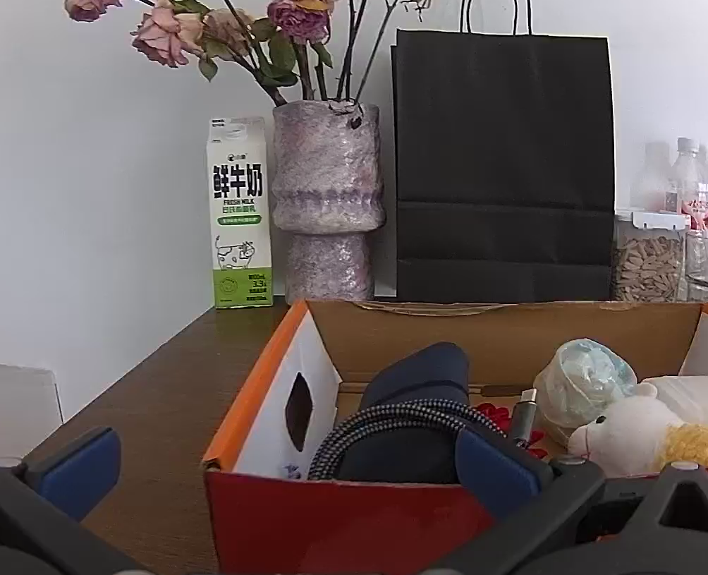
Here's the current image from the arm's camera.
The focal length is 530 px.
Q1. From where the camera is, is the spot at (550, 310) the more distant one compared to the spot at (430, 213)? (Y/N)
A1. N

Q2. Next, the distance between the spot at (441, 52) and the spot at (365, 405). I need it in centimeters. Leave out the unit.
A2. 43.1

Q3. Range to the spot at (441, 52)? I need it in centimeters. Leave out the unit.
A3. 55.4

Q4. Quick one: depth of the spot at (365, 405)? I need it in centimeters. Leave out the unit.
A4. 30.0

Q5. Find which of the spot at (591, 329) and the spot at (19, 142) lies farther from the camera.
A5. spot at (19, 142)

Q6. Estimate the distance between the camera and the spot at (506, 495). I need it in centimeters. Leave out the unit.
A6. 10.8

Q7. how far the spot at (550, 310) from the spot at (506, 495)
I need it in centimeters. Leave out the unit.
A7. 28.3

